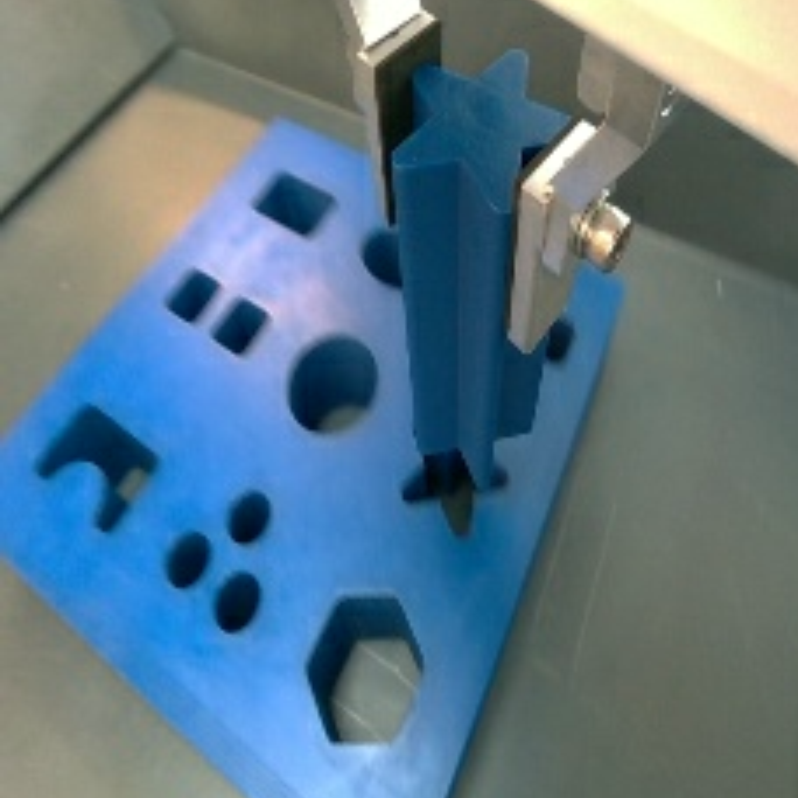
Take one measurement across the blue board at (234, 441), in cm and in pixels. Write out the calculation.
Actual size ≈ 22.2 cm
Edge pixels: (75, 361), (519, 586)
Size in the image = √((519 − 75)² + (586 − 361)²) = 498 px
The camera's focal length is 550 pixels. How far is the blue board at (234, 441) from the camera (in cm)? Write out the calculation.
Depth = focal length × actual size ÷ size in the image = 550 × 22.2 ÷ 498 = 24.5 cm
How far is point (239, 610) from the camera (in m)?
0.224
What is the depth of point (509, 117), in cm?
12.7
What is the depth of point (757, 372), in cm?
31.0
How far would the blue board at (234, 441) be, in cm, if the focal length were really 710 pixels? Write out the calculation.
Depth = focal length × actual size ÷ size in the image = 710 × 22.2 ÷ 498 = 31.7 cm
